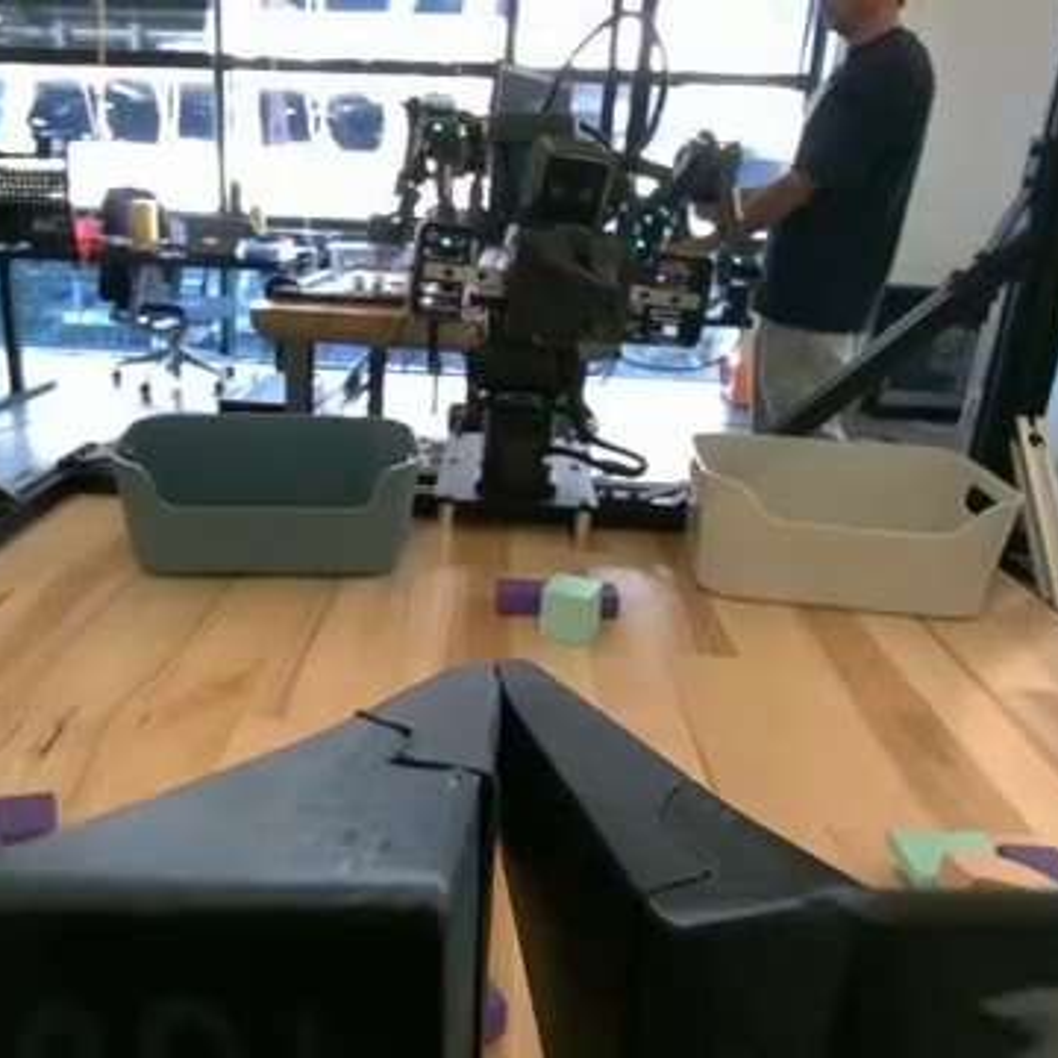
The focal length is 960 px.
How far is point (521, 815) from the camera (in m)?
0.09
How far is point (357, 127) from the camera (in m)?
3.73
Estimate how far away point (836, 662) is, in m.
0.54
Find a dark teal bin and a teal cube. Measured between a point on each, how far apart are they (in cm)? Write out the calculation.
Dark teal bin: at (310, 468), depth ≈ 72.5 cm
Teal cube: at (571, 598), depth ≈ 55.1 cm
Offset across the image ≈ 18.9 cm
Depth offset = 72.5 - 55.1 = 17.4 cm
Straight-line distance = sqrt(offset across the image^2 + depth offset^2) = sqrt(18.9^2 + 17.4^2) = 25.7 cm
